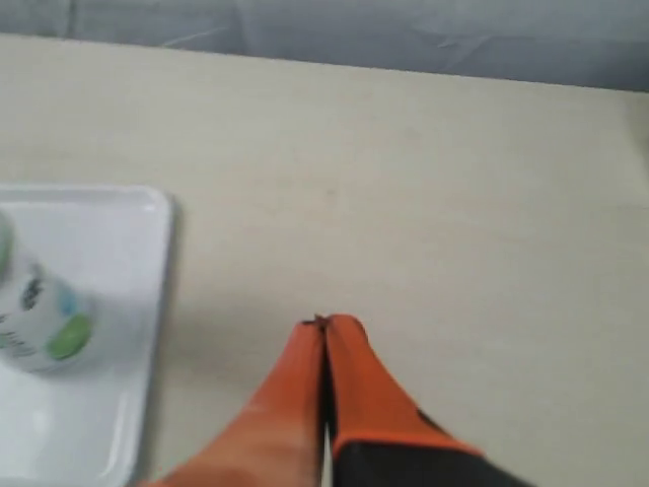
camera depth of point [482, 300]: 0.421m
camera-to-point [411, 203] distance: 0.473m
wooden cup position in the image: not in view
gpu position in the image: no gpu visible
pixel of the tray: [113, 245]
